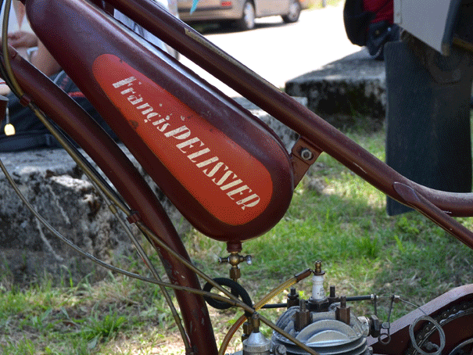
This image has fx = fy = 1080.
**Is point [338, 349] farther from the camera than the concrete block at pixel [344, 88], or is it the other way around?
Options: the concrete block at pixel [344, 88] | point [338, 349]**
the concrete block at pixel [344, 88]

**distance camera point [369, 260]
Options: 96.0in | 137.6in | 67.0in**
96.0in

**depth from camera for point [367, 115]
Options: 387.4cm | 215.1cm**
387.4cm

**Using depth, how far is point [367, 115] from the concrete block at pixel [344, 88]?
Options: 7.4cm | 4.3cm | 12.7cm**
12.7cm

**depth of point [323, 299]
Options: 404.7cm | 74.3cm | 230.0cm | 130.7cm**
130.7cm

